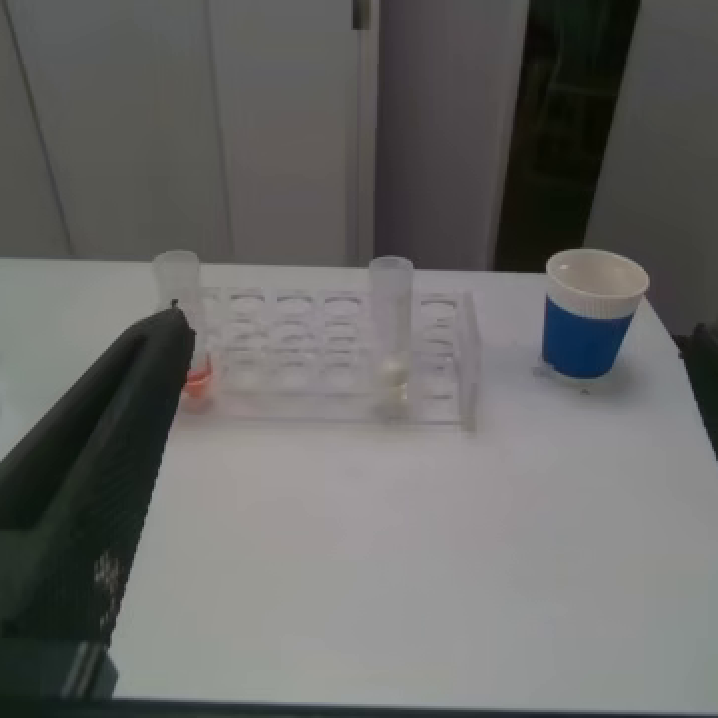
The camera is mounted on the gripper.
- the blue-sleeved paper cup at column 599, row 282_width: 0.06 m.
